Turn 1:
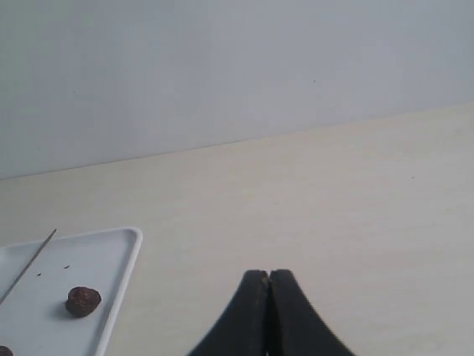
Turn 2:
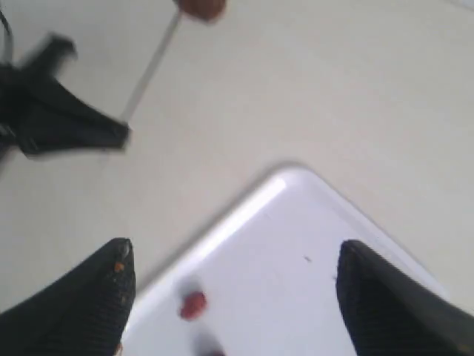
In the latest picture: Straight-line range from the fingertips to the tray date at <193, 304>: 237 mm.
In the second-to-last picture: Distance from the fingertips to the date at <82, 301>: 322 mm.
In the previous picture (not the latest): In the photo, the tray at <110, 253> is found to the left of the gripper.
